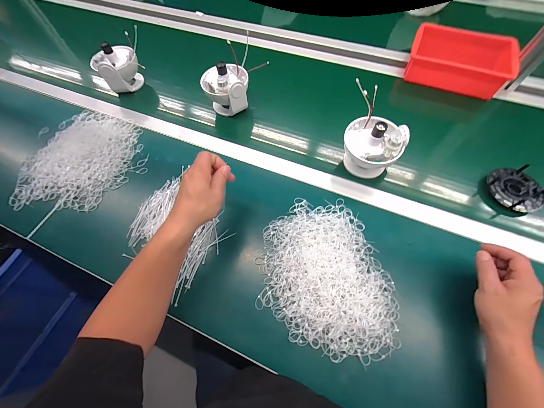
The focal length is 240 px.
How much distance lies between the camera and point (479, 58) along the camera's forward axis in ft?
1.971

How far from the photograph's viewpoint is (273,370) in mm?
366

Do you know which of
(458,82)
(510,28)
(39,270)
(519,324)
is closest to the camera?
(519,324)

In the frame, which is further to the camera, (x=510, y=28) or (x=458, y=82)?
(x=510, y=28)

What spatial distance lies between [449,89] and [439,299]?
0.540 metres

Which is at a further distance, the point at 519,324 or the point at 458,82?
the point at 458,82

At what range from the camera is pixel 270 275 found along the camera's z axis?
42.6 cm

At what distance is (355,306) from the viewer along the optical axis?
381mm

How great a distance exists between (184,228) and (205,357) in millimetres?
374

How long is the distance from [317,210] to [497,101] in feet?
2.082

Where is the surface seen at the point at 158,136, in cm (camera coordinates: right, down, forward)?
(-28.6, -17.0, 59.4)

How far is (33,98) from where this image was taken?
2.009 ft

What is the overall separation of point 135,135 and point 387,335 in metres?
0.695

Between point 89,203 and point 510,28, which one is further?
point 510,28

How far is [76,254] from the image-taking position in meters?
0.473

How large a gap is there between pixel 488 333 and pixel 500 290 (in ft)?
0.201

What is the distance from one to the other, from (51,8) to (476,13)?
6.306ft

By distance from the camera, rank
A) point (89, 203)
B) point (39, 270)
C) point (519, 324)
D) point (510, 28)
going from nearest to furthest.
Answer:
point (519, 324), point (89, 203), point (39, 270), point (510, 28)

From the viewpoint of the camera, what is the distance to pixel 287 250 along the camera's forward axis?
43.1 centimetres

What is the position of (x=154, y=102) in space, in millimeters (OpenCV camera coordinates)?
(-370, -321, 741)

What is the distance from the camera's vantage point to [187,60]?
0.666m

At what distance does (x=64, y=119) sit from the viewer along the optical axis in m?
0.635

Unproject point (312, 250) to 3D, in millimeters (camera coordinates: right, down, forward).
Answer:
(71, 82, 412)
